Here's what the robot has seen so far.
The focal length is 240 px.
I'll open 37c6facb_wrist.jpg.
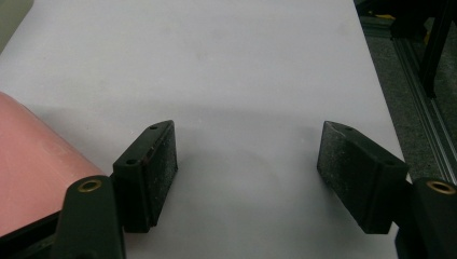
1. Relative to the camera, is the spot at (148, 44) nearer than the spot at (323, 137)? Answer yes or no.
no
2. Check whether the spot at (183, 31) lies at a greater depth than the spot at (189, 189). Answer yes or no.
yes
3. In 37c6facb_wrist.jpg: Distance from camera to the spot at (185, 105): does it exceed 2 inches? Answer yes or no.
yes
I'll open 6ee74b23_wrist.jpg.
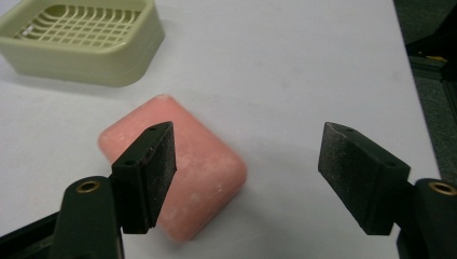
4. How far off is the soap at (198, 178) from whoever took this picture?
5 inches
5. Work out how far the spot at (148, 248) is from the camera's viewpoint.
5 inches
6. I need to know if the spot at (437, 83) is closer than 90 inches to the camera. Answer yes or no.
yes
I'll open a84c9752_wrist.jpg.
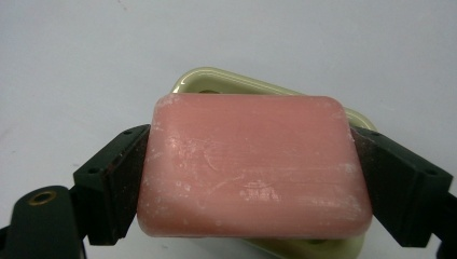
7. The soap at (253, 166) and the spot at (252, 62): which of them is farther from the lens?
the spot at (252, 62)
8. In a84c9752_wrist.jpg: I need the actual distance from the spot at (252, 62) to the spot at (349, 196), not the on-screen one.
5 inches
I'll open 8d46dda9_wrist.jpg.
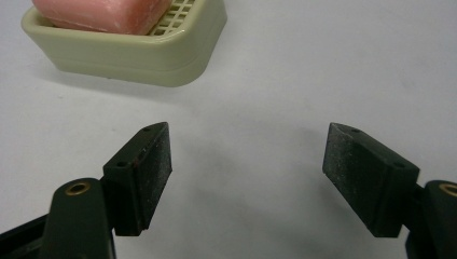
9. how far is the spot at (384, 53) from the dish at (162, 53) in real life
5 inches
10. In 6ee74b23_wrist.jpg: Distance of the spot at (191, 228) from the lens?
5 inches
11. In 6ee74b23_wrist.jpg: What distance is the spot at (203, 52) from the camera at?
8 inches
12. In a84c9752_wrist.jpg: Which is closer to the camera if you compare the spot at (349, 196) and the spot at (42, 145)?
the spot at (349, 196)
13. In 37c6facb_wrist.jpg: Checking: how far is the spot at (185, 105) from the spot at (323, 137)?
3 inches
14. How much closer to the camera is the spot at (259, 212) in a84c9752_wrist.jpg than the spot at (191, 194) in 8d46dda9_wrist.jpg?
2 inches
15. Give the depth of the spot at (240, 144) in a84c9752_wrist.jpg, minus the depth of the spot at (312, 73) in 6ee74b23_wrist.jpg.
-5 inches
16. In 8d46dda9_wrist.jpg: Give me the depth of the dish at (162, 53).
5 inches
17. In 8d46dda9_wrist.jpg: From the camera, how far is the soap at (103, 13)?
5 inches
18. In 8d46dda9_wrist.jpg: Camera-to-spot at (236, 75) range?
6 inches
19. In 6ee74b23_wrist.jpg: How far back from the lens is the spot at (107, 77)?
7 inches
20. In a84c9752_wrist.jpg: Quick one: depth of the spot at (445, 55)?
7 inches
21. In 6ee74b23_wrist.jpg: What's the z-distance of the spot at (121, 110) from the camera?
7 inches
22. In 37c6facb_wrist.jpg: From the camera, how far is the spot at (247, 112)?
5 inches
